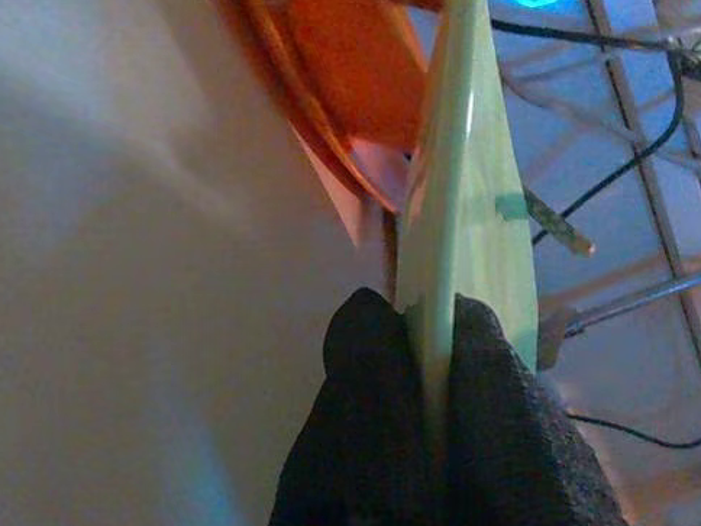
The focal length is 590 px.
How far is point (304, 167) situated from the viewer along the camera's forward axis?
0.882ft

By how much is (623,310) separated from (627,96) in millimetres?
217

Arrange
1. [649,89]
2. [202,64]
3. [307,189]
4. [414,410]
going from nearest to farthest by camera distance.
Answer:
1. [414,410]
2. [202,64]
3. [307,189]
4. [649,89]

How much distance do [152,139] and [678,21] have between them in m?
0.482

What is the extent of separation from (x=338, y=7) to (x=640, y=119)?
1.097 feet

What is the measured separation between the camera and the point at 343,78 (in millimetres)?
290

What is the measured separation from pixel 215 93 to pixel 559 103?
0.367 m

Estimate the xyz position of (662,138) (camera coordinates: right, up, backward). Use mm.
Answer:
(259, 103, -488)

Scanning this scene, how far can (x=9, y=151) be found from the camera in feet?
0.377

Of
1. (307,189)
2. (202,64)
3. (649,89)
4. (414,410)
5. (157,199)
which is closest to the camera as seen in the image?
(414,410)

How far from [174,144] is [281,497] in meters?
0.137

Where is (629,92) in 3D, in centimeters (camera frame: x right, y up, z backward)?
(22.9, 14.0, -48.5)

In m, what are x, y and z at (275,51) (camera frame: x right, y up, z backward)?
(-0.033, 0.094, -0.267)

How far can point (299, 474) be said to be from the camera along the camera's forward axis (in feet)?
0.205

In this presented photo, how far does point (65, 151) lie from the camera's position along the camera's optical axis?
131mm

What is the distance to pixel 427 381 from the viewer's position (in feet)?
0.235

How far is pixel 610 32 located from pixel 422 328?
0.479 metres

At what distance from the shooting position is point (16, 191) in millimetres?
113

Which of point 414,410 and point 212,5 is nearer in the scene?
point 414,410

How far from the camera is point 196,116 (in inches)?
7.69

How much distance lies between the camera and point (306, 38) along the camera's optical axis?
0.290 meters

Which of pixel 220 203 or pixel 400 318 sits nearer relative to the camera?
pixel 400 318

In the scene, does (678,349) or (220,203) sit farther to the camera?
(678,349)
